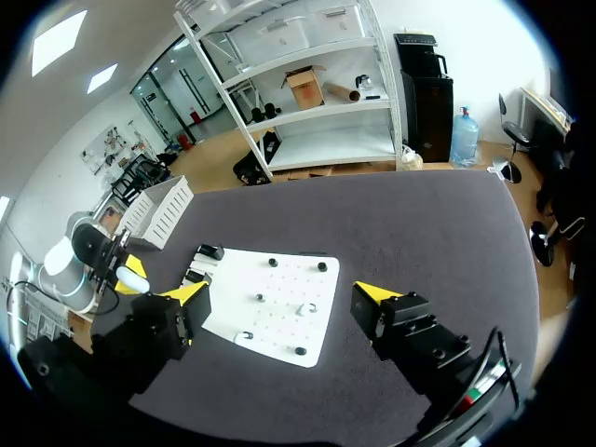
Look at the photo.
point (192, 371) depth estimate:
0.226 metres
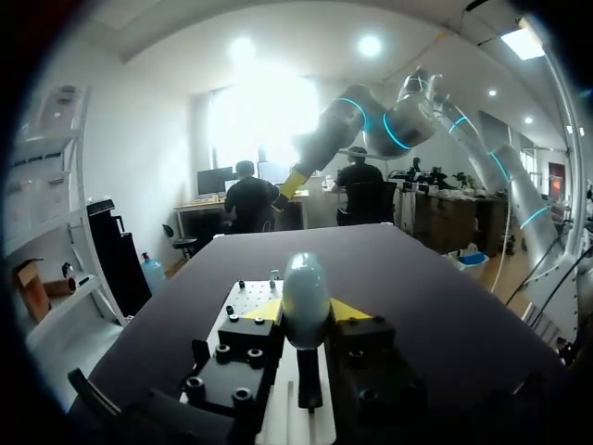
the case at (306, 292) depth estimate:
0.091 metres
